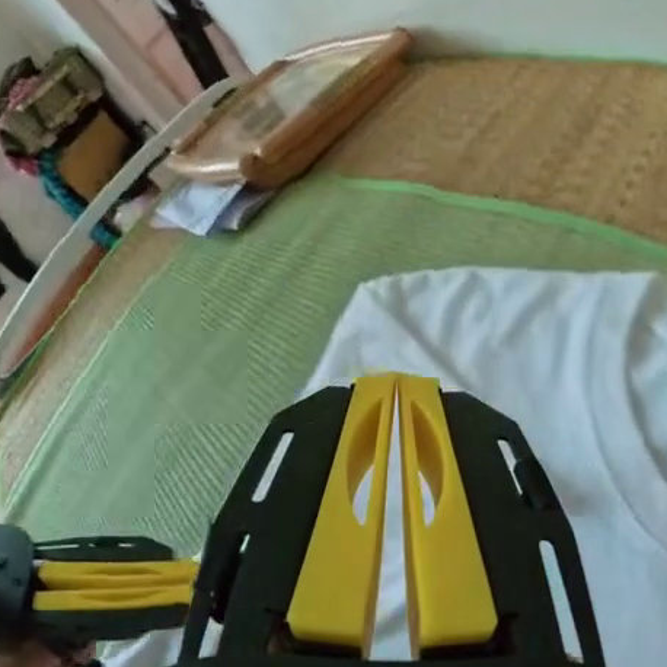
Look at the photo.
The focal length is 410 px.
I'm wondering how far the spot at pixel (526, 143) is from the spot at pixel (555, 69). Give it in metres. -> about 0.192 m
Checking: how far is the spot at pixel (609, 309) from my camera right now, in metres? -> about 0.260 m
Please determine whether the spot at pixel (412, 225) is closer to the camera than the spot at pixel (443, 587). Reply YES or NO. -> NO
Need depth of the spot at pixel (37, 481) from the camera. Give it in metres. -> about 0.588 m
